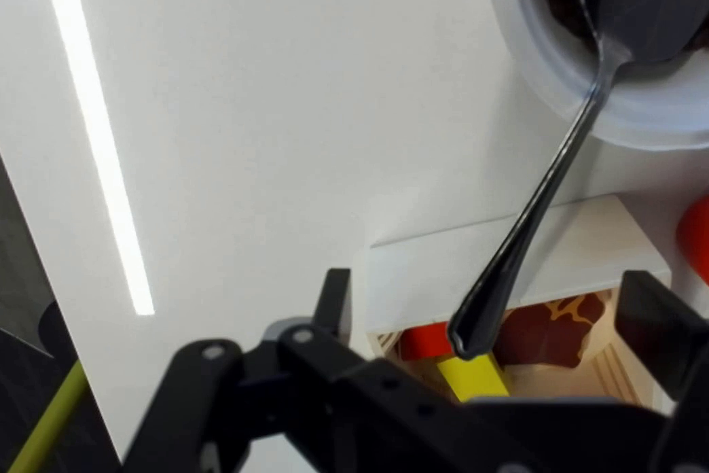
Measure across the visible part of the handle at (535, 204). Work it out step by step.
Actual span ≈ 12.4 cm
Edges: (459, 356), (611, 53)
Apparent span = √((611 - 459)² + (356 - 53)²) = 339 px
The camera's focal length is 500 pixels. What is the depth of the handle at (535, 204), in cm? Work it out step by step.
Distance from the camera = focal length · actual span / apparent span = 500 · 12.4 / 339 = 18.3 cm
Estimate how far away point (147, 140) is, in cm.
23.9
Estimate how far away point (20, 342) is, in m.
1.69
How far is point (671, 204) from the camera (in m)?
0.27
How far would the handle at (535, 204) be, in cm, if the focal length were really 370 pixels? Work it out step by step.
Distance from the camera = focal length · actual span / apparent span = 370 · 12.4 / 339 = 13.5 cm
